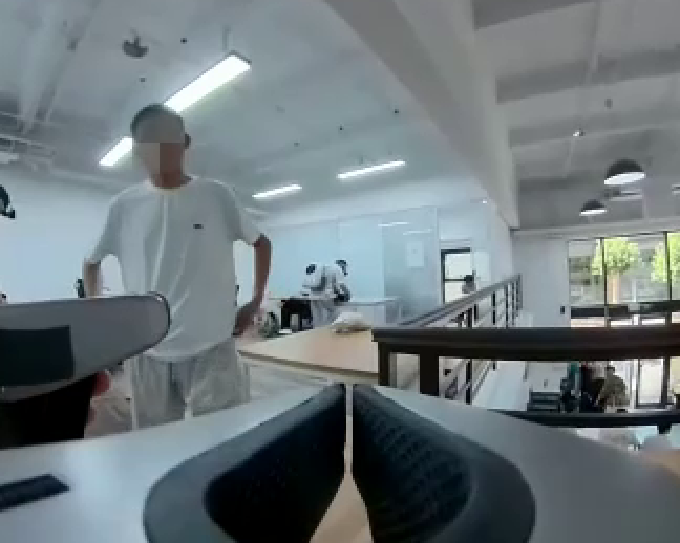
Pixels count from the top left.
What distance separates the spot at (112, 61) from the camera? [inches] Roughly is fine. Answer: 112
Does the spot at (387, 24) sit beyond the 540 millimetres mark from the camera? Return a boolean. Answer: True
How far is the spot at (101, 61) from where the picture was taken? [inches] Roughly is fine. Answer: 111
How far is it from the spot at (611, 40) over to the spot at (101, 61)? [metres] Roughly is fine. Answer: 6.09
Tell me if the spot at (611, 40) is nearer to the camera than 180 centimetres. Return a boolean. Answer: False
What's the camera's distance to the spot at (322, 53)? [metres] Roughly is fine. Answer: 3.18
